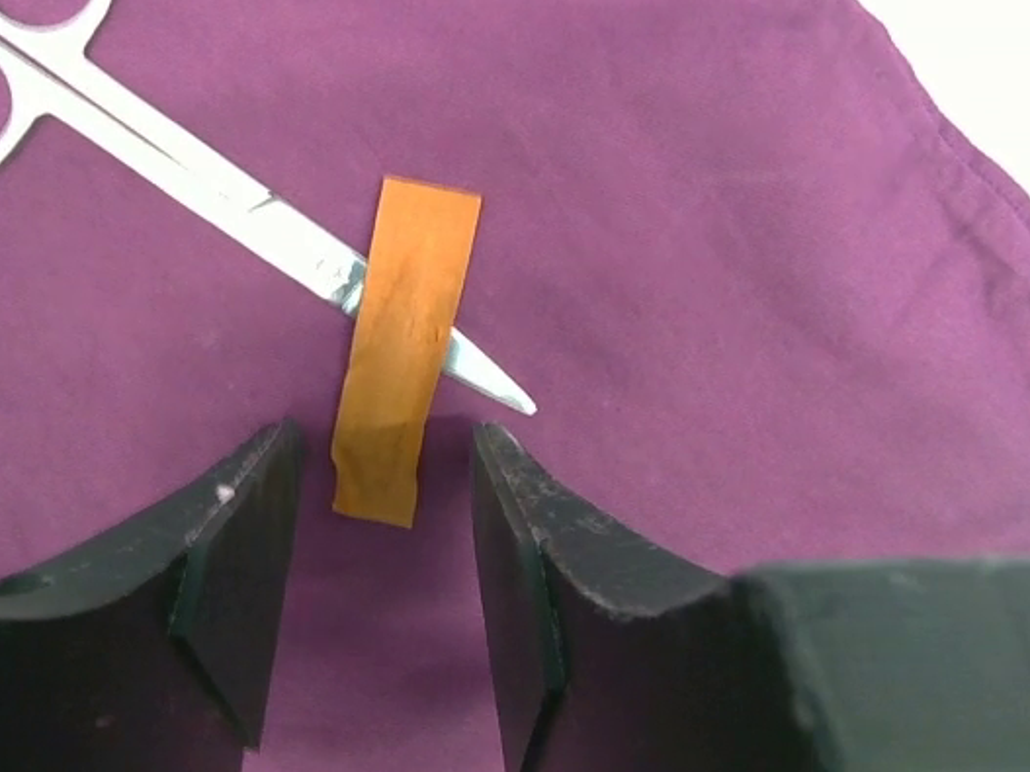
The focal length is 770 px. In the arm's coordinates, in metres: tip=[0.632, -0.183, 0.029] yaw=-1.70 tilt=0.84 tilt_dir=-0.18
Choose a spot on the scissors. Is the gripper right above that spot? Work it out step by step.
Scissors: pixel (57, 81)
Where the gripper would land: (382, 433)
Offset right in the picture ~ -0.061 m
Offset up in the picture ~ 0.068 m
Picture right, in the arm's axes = (cos(yaw), sin(yaw)) = (cos(-1.70), sin(-1.70)) = (-0.129, -0.992)
Picture up, in the arm's axes = (-sin(yaw), cos(yaw)) = (0.992, -0.129)
Move = offset right * picture right + offset up * picture up = -0.061 * (-0.129, -0.992) + 0.068 * (0.992, -0.129) = (0.075, 0.052) m
Target = tip + move = (0.632, -0.183) + (0.075, 0.052) = (0.707, -0.131) m
Length of the move = sqrt(0.075**2 + 0.052**2) = 0.091 m
Lined up (within 0.02 m)? 0.091 >= 0.02, so no
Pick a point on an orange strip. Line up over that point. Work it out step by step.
Orange strip: pixel (427, 223)
Where the gripper would land: (382, 433)
Offset right in the picture ~ 0.009 m
Offset up in the picture ~ 0.040 m
Picture right, in the arm's axes = (cos(yaw), sin(yaw)) = (cos(-1.70), sin(-1.70)) = (-0.129, -0.992)
Picture up, in the arm's axes = (-sin(yaw), cos(yaw)) = (0.992, -0.129)
Move = offset right * picture right + offset up * picture up = 0.009 * (-0.129, -0.992) + 0.040 * (0.992, -0.129) = (0.039, -0.014) m
Target = tip + move = (0.632, -0.183) + (0.039, -0.014) = (0.671, -0.197) m
Length of the move = sqrt(0.039**2 + (-0.014)**2) = 0.041 m
Lined up already (within 0.02 m)? 0.041 >= 0.02, so no
